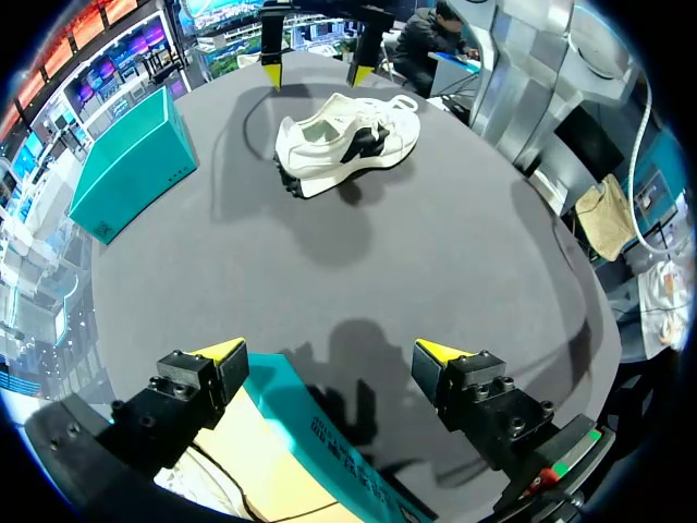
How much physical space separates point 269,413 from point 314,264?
0.212m

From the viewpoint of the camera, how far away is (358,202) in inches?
13.75

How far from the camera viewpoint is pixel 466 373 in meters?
0.066

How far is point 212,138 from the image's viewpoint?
16.97 inches

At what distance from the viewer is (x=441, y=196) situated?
1.169 ft

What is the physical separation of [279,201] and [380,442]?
37.7cm

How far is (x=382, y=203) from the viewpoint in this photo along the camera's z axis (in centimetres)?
34.8

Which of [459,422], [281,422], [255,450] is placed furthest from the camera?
[255,450]

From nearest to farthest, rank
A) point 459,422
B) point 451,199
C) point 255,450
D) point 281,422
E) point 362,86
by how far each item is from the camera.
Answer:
point 459,422 < point 281,422 < point 255,450 < point 451,199 < point 362,86

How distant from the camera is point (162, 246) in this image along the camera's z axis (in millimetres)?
320

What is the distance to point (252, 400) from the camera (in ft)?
0.401

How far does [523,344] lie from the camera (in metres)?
0.256

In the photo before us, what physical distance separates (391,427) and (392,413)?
0.066 ft

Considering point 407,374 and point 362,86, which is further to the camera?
point 362,86

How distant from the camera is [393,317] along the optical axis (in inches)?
11.05

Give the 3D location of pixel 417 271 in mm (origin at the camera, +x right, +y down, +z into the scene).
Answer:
(104, 15, 304)

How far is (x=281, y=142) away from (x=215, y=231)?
0.175 meters

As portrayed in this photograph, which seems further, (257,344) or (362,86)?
(362,86)

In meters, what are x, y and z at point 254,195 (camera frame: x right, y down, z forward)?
(-0.146, -0.109, 0.356)

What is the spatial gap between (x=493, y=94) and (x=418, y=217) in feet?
2.187

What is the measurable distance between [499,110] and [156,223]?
1009mm

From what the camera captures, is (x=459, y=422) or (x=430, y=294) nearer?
(x=459, y=422)

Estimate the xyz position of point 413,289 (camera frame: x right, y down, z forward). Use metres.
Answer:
(0.095, 0.038, 0.295)
